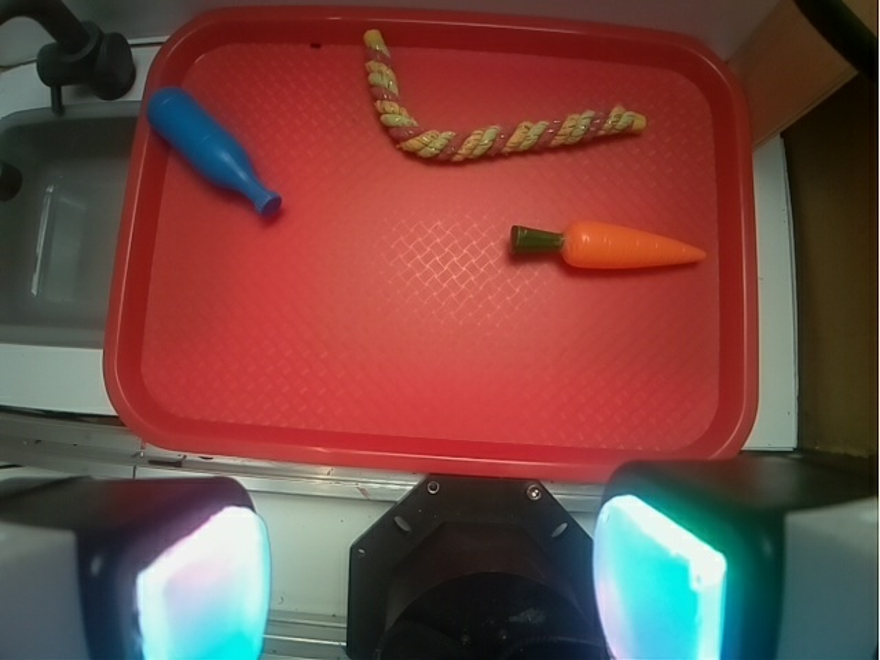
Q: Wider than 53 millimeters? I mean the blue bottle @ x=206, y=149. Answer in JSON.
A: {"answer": false}
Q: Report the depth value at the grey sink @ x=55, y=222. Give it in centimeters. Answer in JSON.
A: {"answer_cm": 32.4}
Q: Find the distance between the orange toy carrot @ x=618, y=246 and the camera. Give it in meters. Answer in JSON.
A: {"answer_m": 0.285}
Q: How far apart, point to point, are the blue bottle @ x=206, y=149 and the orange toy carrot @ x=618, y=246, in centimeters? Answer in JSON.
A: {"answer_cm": 27.0}
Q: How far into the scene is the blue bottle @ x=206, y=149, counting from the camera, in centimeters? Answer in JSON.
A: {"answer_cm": 28.3}
